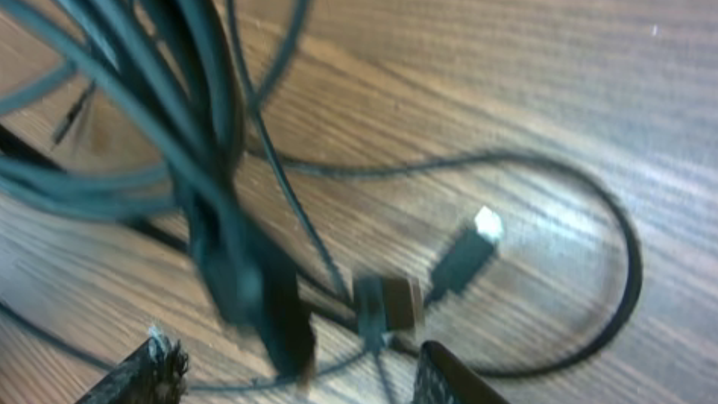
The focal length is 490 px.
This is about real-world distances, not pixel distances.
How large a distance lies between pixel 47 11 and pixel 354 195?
34.6cm

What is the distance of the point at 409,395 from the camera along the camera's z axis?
0.841 feet

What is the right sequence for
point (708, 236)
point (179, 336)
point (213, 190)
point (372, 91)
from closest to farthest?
1. point (213, 190)
2. point (708, 236)
3. point (372, 91)
4. point (179, 336)

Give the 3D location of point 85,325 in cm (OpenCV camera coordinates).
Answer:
(-20.0, 9.1, 34.2)

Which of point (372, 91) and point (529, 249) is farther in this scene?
point (372, 91)

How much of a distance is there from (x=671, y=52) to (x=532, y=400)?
170mm

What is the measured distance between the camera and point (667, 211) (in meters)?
0.228

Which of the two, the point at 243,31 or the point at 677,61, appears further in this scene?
the point at 243,31

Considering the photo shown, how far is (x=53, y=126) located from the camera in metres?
0.383

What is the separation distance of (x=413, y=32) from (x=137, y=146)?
0.694 ft

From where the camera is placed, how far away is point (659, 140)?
0.232m

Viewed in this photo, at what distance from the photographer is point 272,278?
0.296 feet

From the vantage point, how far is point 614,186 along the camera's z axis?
23.6 cm

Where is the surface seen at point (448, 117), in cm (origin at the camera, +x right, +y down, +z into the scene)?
(4.7, -4.5, 26.7)

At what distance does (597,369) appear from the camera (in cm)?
23.0

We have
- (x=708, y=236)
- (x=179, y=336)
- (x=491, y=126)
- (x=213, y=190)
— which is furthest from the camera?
(x=179, y=336)

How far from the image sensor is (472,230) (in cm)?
25.6

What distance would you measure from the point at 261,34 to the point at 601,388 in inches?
10.69

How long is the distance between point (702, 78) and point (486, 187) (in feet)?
0.333

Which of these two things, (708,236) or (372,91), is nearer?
(708,236)

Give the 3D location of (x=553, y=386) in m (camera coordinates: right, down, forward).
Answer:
(0.087, 0.083, 0.235)

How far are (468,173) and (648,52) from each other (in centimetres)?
9.7

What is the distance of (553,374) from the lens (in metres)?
0.236
